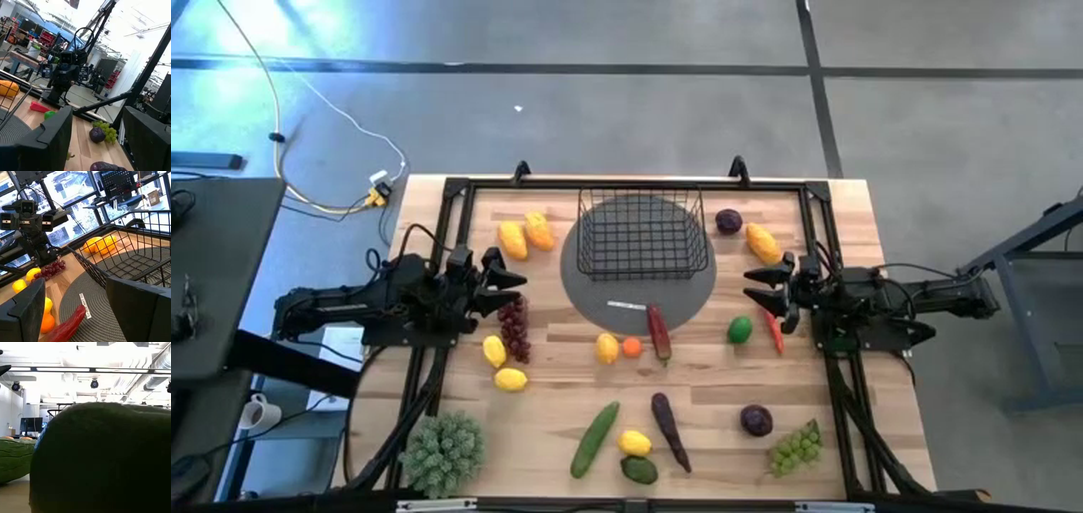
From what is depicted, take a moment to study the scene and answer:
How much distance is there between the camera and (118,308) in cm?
9.1

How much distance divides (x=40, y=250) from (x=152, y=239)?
1.503 ft

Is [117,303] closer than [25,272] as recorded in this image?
Yes

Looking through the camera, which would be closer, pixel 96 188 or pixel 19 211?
pixel 19 211

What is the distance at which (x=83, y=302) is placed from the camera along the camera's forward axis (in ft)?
1.30

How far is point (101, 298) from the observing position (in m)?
0.39

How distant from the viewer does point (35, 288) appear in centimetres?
8.2

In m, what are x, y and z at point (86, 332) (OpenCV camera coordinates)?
(0.002, 0.148, 0.312)

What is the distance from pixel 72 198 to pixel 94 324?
3.53 metres

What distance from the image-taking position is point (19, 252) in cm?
110.4

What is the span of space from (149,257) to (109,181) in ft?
7.58

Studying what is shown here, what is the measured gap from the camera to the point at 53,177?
331.7 cm

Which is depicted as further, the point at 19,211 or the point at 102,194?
the point at 102,194

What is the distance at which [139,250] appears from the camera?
0.54 metres

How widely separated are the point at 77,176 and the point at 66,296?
3488 millimetres

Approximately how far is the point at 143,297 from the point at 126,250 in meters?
0.47

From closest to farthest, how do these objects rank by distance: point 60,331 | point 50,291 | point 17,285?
point 60,331
point 50,291
point 17,285

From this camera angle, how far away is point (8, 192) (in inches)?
120.39

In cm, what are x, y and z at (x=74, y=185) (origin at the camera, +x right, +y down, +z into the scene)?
(-24.3, -154.9, 345.8)

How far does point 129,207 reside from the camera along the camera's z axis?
3708 mm

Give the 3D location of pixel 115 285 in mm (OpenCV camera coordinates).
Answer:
(16, 16, 93)

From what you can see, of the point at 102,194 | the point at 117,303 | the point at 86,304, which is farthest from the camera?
the point at 102,194

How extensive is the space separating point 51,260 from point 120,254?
336 mm
